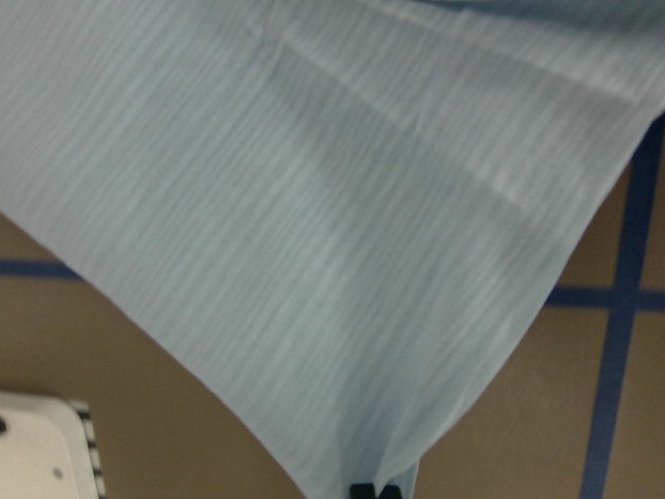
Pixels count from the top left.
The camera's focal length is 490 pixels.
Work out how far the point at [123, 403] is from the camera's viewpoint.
Estimated at 26.8 centimeters.

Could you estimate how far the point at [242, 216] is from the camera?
21.9 centimeters or so.

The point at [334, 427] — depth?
20.8 centimeters or so.

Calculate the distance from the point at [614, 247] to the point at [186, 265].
Around 18.2 centimeters, point to point.

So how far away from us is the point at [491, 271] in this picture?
20.0 centimeters, roughly.

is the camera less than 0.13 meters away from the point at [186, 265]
no

